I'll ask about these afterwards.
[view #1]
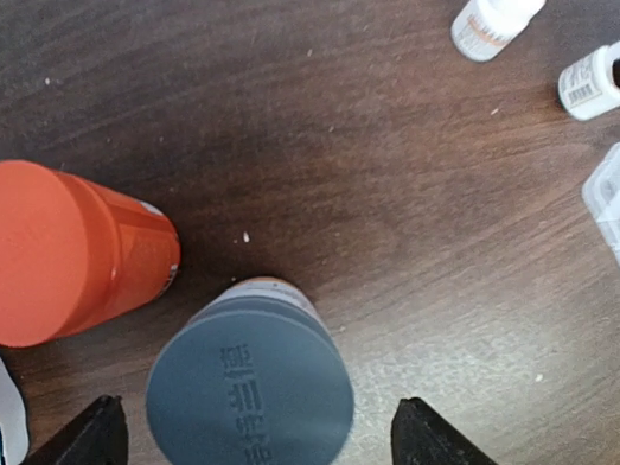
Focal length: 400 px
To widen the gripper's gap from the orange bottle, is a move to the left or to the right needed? Right.
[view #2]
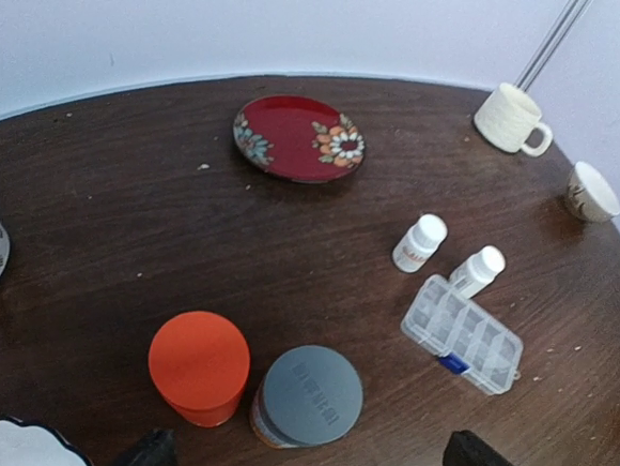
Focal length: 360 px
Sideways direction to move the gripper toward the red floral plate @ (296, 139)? Left.
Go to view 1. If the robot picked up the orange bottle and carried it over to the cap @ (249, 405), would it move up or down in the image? Down.
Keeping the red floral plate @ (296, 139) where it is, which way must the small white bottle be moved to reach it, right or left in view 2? Left.
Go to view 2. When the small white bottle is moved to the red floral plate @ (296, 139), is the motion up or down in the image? Up.
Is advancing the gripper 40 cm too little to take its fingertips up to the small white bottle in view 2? No.
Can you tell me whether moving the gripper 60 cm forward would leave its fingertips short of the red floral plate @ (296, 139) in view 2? No.
